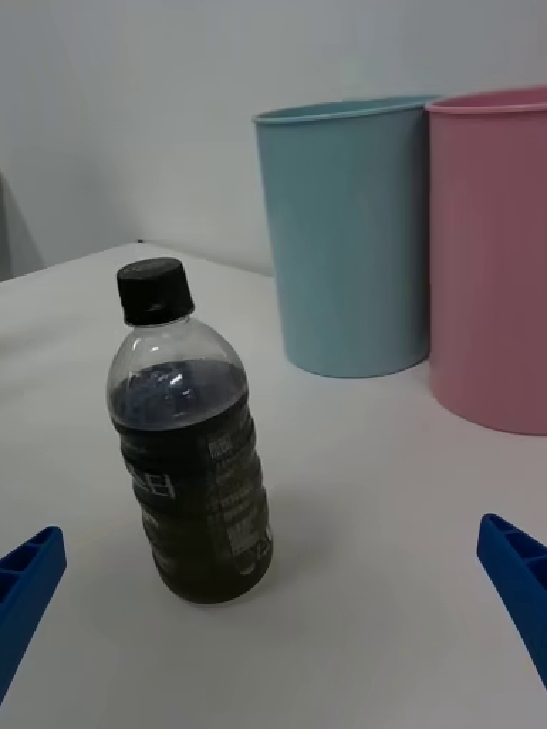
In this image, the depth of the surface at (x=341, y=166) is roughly 423 millimeters.
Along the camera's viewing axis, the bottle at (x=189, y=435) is 250 millimeters out.
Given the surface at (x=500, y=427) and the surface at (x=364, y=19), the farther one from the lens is the surface at (x=364, y=19).
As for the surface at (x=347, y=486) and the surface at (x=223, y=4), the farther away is the surface at (x=223, y=4).
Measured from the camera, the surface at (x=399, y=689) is 251 millimeters away.
